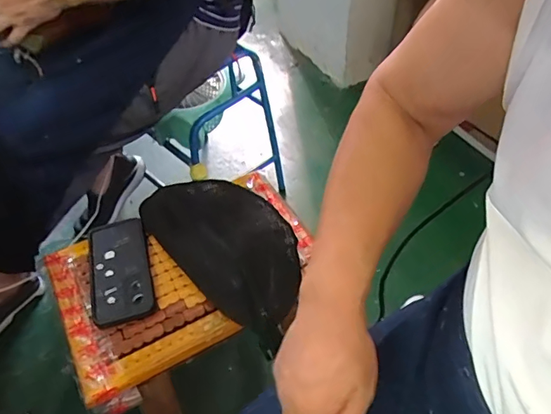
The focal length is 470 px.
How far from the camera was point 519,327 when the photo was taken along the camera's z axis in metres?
0.29

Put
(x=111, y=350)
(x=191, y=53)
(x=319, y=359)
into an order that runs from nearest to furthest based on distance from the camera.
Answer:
(x=319, y=359), (x=111, y=350), (x=191, y=53)

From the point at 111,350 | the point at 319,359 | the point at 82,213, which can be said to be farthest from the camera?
the point at 82,213

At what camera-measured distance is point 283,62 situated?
2206mm

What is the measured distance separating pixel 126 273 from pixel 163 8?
489mm

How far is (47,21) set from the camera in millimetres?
823

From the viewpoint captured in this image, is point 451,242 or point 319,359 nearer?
point 319,359

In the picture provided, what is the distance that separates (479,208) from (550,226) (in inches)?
12.50

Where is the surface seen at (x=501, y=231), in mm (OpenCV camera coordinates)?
(160, 17, 337)

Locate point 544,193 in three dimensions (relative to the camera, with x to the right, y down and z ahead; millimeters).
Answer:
(158, -8, 277)

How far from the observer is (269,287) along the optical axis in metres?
0.60

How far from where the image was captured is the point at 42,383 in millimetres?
1050

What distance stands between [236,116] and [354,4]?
0.54 meters

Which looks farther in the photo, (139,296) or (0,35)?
(0,35)

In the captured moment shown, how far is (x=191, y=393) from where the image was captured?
1.02 metres

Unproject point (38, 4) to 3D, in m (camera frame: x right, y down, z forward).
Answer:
(-0.395, -0.338, 0.789)

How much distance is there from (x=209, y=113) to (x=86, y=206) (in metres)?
0.48

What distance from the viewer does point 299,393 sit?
14.14 inches

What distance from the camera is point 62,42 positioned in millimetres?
861

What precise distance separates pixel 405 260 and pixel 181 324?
11.62 inches

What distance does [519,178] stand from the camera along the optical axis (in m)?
0.31

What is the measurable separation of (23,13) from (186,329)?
1.954ft

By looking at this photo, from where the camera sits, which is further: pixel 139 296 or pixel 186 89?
pixel 186 89
